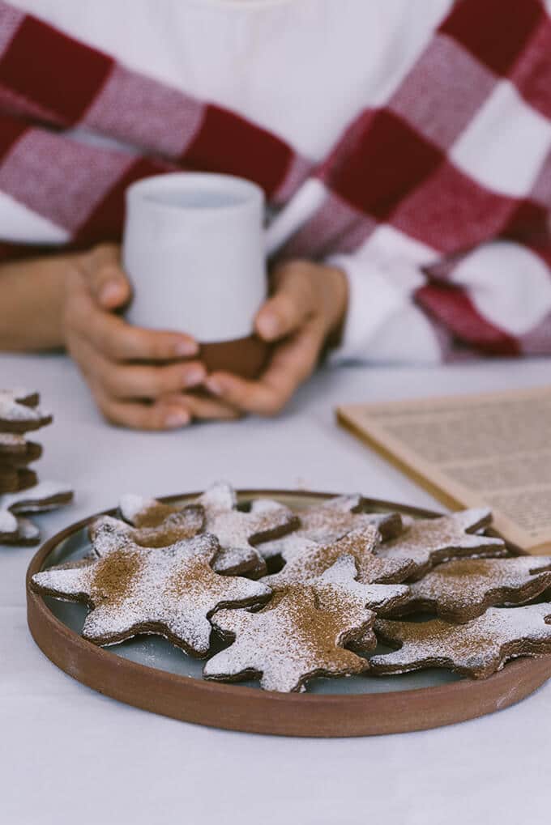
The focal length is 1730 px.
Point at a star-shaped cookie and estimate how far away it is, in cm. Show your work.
Position in the image: (150, 590)
Edges: (32, 583), (266, 597)
Size in pixels = sqrt((266 - 32)**2 + (597 - 583)**2) = 234 px
Real size ~ 9.3 cm
Distance from the camera = focal length * real size / size in pixels = 1730 * 9.3 / 234 = 68.8 cm
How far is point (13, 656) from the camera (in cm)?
70.5
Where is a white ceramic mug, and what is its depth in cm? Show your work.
Position in the image: (196, 255)
Edges: (181, 172), (239, 371)
Size in pixels = sqrt((239 - 181)**2 + (371 - 172)**2) = 207 px
Real size ~ 10.8 cm
Distance from the camera = focal length * real size / size in pixels = 1730 * 10.8 / 207 = 90.3 cm
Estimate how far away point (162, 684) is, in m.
0.661
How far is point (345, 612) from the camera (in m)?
0.671
